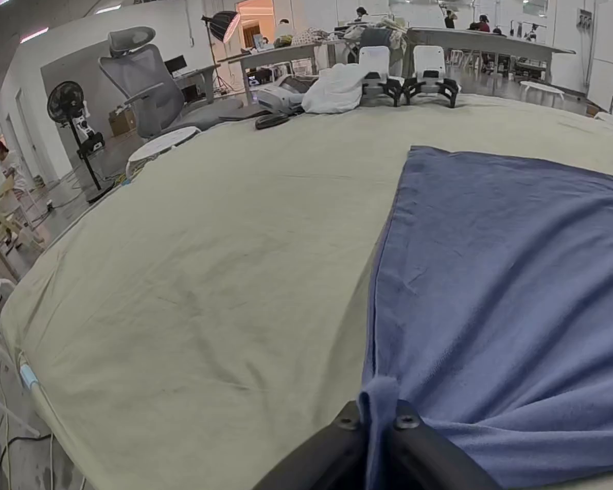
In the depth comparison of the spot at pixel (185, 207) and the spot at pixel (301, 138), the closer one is the spot at pixel (185, 207).
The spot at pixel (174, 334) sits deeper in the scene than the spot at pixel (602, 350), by five inches.
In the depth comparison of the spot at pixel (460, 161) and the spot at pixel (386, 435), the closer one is the spot at pixel (386, 435).
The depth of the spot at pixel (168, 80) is sixty-two inches.
